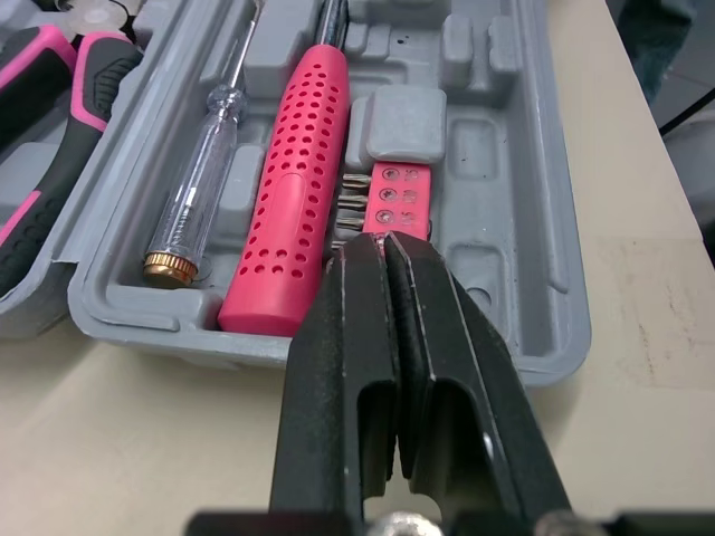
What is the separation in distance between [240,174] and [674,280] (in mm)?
133

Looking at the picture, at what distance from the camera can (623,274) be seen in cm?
13.0

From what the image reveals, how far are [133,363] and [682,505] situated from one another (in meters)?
0.14

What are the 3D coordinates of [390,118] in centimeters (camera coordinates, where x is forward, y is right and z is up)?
(12.7, 1.0, 4.4)

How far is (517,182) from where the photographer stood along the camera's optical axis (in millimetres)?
128

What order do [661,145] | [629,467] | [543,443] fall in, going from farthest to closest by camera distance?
[661,145] → [629,467] → [543,443]

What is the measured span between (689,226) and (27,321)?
0.19 meters

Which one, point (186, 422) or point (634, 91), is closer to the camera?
point (186, 422)

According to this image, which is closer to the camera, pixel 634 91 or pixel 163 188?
pixel 163 188

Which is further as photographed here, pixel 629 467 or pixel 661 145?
pixel 661 145

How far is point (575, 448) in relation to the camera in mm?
103

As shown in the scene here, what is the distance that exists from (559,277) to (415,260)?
0.05 meters

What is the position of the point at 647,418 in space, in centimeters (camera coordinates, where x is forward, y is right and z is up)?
(10.7, 7.3, -3.8)

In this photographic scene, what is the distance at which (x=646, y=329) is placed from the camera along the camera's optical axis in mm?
120

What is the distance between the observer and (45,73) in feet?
0.47

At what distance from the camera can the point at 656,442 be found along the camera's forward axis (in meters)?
0.10

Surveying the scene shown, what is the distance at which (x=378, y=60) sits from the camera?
0.522 feet

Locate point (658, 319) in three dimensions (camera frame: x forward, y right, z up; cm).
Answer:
(12.1, 8.5, -1.5)

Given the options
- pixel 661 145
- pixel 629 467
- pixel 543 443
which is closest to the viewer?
pixel 543 443

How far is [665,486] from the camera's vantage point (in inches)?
3.87

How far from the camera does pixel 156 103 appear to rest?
12.8cm

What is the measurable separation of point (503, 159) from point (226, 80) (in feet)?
0.31

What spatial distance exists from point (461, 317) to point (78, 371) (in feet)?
0.36
